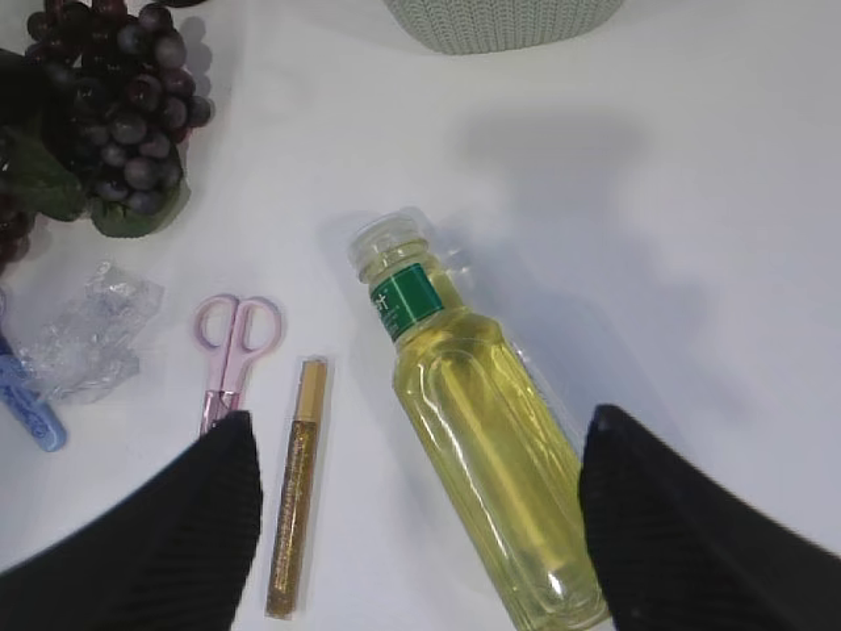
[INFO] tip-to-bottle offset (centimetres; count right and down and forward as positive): [3.9, 10.9, 12.7]
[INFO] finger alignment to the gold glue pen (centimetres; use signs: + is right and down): [-6.1, 17.1]
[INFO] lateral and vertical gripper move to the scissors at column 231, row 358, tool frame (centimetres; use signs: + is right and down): [-10.1, 11.2]
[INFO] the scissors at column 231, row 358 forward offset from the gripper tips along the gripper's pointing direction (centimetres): 21.9
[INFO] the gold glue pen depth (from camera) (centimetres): 33.4
